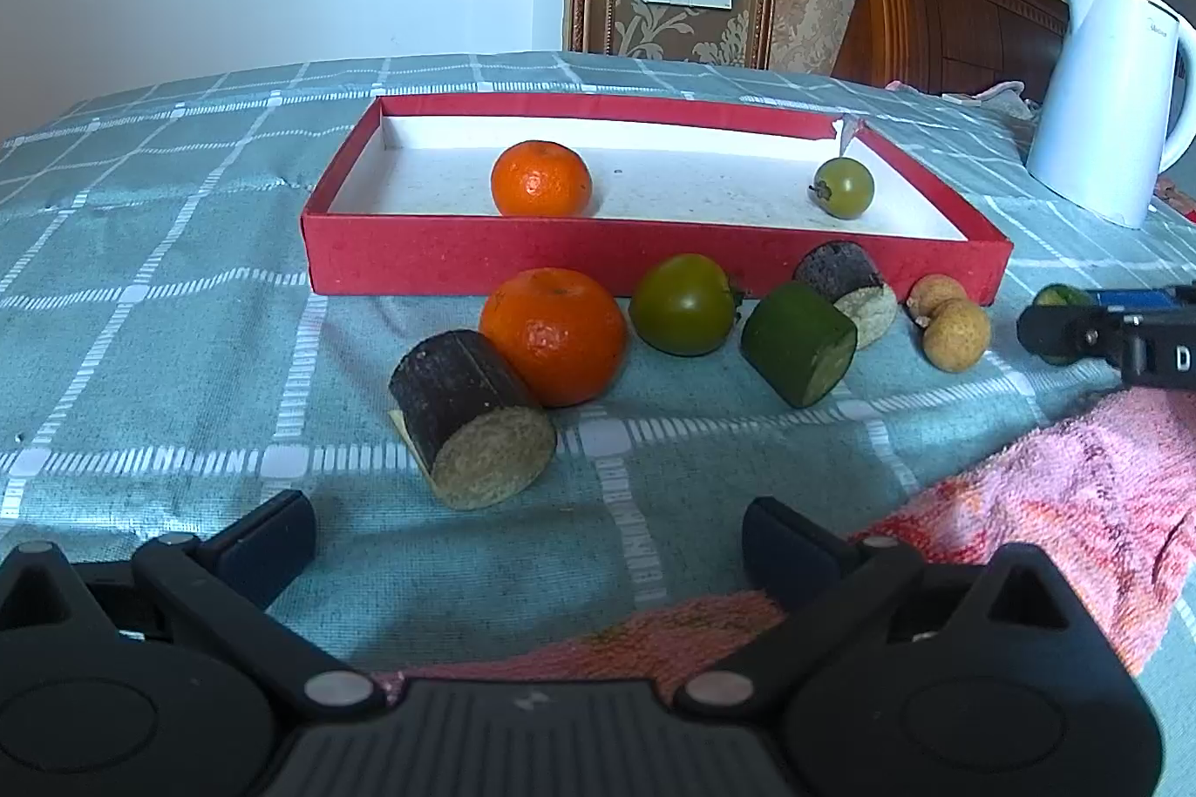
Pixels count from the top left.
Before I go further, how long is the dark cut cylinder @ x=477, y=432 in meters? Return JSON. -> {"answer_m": 0.045}
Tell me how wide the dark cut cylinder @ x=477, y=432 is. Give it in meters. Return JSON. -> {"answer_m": 0.031}
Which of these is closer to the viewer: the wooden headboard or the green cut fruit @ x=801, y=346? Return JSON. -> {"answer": "green cut fruit"}
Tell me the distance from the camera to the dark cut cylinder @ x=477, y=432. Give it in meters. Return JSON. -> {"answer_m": 0.145}
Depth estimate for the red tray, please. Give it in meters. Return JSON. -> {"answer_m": 0.344}
